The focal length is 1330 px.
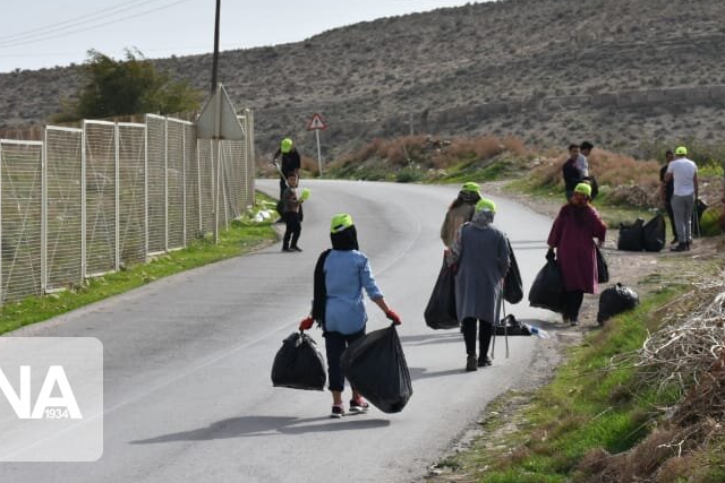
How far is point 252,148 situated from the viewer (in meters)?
36.0

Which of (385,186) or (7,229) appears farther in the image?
(385,186)

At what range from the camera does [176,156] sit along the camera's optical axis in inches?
1038

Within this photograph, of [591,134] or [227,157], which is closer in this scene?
[227,157]

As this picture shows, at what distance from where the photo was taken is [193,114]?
32404mm

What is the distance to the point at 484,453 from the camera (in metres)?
9.92

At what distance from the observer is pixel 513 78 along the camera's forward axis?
79.0 metres

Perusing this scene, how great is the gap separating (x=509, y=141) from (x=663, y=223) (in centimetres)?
2964

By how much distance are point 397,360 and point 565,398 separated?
1.77 meters

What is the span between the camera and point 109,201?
863 inches

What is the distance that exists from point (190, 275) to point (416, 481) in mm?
13857

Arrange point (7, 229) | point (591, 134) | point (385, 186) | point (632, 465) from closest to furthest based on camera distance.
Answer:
1. point (632, 465)
2. point (7, 229)
3. point (385, 186)
4. point (591, 134)

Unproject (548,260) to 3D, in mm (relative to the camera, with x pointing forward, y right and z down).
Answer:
(16030, 2246, 232)

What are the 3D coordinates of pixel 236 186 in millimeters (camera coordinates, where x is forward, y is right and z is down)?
(33068, -3133, -1377)

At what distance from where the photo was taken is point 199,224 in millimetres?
28232

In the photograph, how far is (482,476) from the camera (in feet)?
29.9

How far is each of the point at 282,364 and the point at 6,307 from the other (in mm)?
8155

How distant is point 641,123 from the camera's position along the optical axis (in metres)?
65.2

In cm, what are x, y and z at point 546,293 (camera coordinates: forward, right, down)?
(1591, 220, 62)

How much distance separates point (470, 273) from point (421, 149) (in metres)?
45.5

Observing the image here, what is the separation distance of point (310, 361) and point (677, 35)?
70707 mm

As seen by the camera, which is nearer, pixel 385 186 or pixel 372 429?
pixel 372 429

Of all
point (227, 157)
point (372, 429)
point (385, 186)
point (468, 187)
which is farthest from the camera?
point (385, 186)
